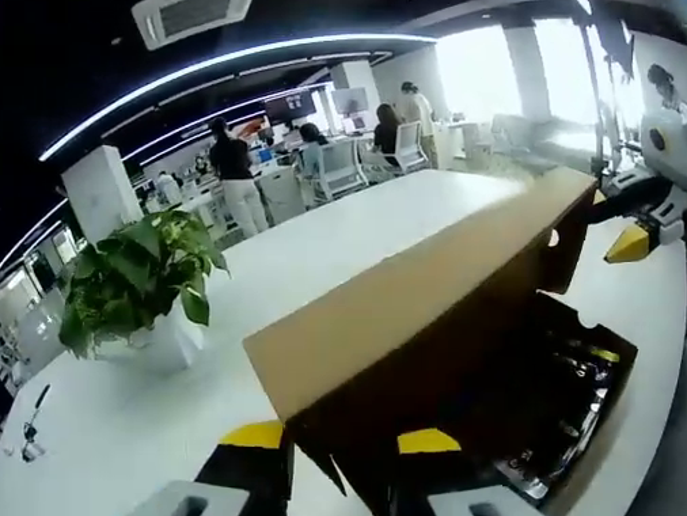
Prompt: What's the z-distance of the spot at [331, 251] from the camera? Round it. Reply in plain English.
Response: The spot at [331, 251] is at a depth of 73 cm.

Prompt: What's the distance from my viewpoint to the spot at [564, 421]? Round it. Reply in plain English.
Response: The spot at [564, 421] appears at a camera distance of 18 cm.

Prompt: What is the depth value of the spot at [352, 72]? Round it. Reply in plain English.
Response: Looking through the camera, the spot at [352, 72] is about 510 cm away.

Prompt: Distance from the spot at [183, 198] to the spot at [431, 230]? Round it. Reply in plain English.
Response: Taking depth into account, the spot at [431, 230] and the spot at [183, 198] are 513 cm apart.

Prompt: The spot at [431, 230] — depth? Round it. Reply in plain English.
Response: The distance between the lens and the spot at [431, 230] is 71 cm.

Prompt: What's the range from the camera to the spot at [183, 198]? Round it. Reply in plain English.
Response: Along the camera's viewing axis, the spot at [183, 198] is 462 cm out.

